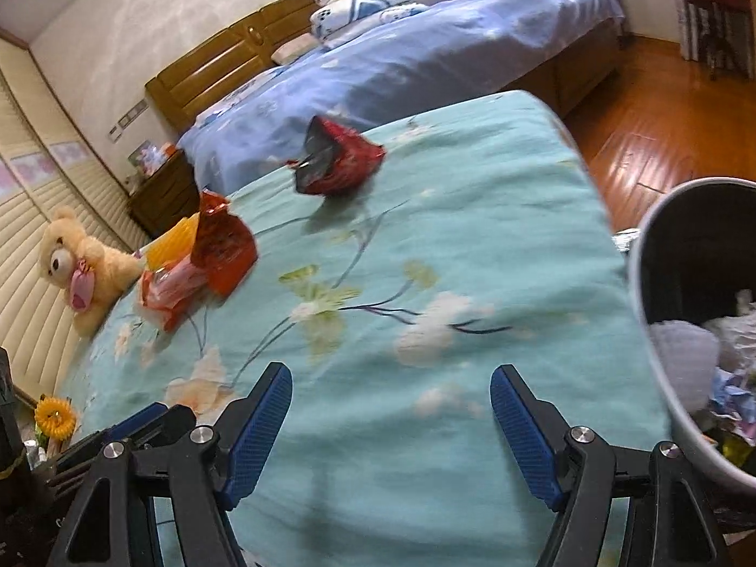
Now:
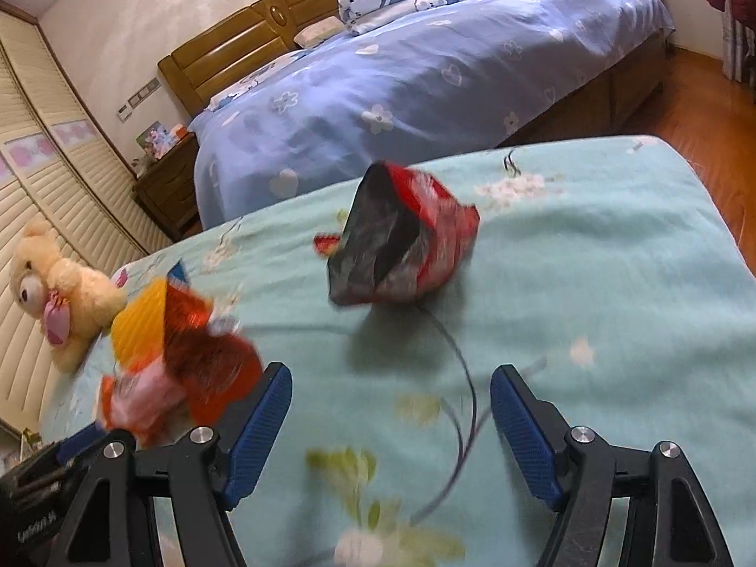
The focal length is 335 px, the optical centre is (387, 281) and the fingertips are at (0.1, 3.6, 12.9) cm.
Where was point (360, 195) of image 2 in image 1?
[308, 136]
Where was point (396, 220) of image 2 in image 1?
[331, 151]
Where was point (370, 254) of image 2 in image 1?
[319, 173]
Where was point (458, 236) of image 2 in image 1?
[367, 158]
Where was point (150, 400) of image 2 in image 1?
[178, 283]
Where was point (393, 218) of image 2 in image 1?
[330, 149]
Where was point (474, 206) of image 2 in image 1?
[382, 145]
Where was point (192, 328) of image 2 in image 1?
[218, 210]
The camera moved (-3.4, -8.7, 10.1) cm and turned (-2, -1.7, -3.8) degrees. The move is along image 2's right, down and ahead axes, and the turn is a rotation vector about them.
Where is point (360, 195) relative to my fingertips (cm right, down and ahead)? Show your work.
In image 1: (308, 136)
Lens distortion: too large to triangulate
Estimated depth ≈ 12.2 cm
Right of the camera = (x - centre x) * depth / focal length = (360 - 387) * 12.2 / 335 = -1.0 cm
Down from the camera = (y - centre y) * depth / focal length = (195 - 281) * 12.2 / 335 = -3.1 cm
From the fingertips = (right, down, depth) - fingertips = (-1.0, -3.1, 12.2) - (0.1, 3.6, 12.9) = (-1.1, -6.7, -0.7) cm
Between the fingers? no
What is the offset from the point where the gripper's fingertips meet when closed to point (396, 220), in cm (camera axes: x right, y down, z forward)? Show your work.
In image 1: (331, 151)
Lens distortion: too large to triangulate
Estimated depth ≈ 11.5 cm
Right of the camera = (x - centre x) * depth / focal length = (396 - 387) * 11.5 / 335 = 0.3 cm
Down from the camera = (y - centre y) * depth / focal length = (220 - 281) * 11.5 / 335 = -2.1 cm
From the fingertips = (right, down, depth) - fingertips = (0.3, -2.1, 11.5) - (0.1, 3.6, 12.9) = (0.2, -5.7, -1.4) cm
Between the fingers? no
